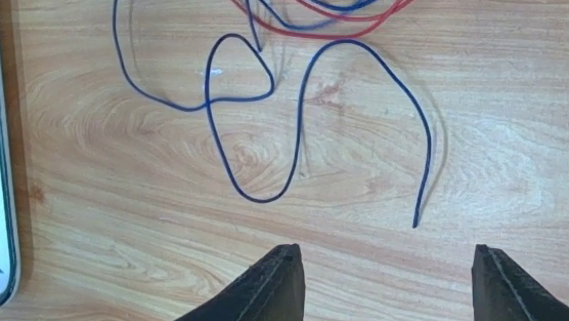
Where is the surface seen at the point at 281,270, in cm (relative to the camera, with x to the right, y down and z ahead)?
(0.0, 2.1, 12.5)

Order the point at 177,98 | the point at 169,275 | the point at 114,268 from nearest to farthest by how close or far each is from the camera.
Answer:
the point at 177,98, the point at 169,275, the point at 114,268

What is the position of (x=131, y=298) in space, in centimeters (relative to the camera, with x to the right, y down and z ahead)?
(-10.0, 9.3, 46.0)

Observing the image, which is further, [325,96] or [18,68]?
[18,68]

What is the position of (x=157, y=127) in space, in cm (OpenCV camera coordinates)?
(-7.6, -2.0, 42.1)

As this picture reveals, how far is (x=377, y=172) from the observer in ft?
1.080

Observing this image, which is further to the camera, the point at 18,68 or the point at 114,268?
the point at 18,68

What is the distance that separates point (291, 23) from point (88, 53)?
0.163 meters

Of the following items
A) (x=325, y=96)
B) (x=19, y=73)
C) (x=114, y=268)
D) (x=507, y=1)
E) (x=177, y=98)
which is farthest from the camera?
(x=19, y=73)

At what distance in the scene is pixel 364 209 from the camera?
1.104 ft

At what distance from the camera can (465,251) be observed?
0.999ft

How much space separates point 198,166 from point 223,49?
0.072 m

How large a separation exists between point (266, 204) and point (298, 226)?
0.077 ft

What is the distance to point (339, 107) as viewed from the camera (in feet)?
1.108

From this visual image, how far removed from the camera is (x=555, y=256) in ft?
0.911

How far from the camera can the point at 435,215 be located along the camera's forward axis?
1.024 feet

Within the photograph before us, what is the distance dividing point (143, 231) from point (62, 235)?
0.279 ft

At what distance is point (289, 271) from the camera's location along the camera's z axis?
0.128 m

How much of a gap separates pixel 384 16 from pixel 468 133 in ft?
0.228

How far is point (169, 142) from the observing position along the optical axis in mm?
417

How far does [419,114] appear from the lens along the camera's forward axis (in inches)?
12.18

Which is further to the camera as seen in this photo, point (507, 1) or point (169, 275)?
point (169, 275)

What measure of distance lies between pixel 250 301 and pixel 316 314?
10.45 inches
